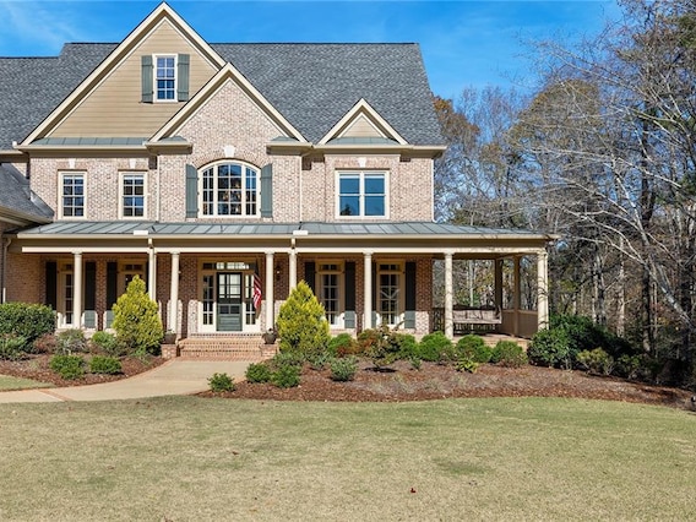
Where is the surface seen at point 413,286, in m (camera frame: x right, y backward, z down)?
(2.35, -20.59, 0.90)

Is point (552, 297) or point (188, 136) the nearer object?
point (188, 136)

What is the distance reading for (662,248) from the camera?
1581 cm

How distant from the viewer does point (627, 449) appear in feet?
26.1

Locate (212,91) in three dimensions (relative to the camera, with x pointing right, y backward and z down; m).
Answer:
(-4.70, -19.98, -5.89)

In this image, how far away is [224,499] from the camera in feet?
18.5

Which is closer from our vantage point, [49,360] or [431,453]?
[431,453]

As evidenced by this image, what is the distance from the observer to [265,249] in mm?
18564

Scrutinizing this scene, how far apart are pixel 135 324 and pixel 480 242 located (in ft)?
36.3

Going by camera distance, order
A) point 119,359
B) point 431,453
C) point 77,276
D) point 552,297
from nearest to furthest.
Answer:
point 431,453
point 119,359
point 77,276
point 552,297

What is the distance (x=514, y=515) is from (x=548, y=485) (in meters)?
1.05

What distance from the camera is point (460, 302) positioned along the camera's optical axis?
3789 cm

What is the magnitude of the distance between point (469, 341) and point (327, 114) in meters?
10.8

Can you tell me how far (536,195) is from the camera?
18.6 meters

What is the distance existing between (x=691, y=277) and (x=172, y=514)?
14.8m

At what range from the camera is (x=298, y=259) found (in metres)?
20.3

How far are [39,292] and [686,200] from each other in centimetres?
2066

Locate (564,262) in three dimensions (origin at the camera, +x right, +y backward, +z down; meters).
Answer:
(11.14, -29.57, 0.09)

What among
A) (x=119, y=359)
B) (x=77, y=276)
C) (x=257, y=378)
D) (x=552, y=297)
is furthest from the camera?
(x=552, y=297)

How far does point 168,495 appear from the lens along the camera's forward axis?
5.70 m

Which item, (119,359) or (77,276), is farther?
(77,276)

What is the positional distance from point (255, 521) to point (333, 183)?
16.7 m

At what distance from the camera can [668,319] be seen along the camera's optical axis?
20941 millimetres
